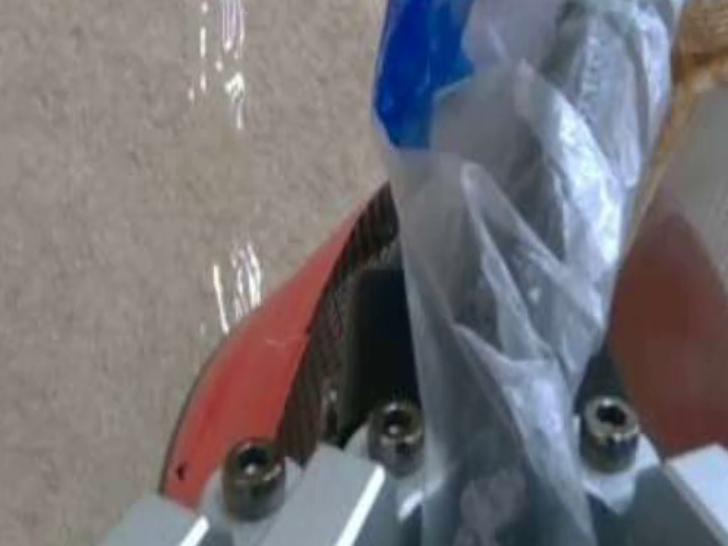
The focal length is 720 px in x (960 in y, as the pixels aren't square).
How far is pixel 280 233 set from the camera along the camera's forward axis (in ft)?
1.524

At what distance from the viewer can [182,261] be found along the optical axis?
1.420 ft

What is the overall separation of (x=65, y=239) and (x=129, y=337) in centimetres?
5.4

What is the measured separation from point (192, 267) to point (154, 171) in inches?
1.94

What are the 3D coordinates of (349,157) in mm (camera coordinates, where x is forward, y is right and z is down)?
(500, -9, -61)

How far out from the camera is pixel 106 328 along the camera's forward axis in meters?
0.406

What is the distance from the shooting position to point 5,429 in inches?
14.72

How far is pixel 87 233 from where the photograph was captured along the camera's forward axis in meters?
0.412

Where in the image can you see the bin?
(567, 171)

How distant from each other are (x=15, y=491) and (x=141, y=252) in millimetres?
116

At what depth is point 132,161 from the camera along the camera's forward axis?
432mm

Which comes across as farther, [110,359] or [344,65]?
[344,65]

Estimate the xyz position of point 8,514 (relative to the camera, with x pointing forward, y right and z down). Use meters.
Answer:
(0.366, -0.178, 0.091)

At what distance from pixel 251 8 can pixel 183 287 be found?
6.23 inches

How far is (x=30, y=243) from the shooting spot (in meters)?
0.398

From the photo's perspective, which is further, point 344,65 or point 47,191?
point 344,65

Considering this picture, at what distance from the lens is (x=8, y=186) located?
400 mm
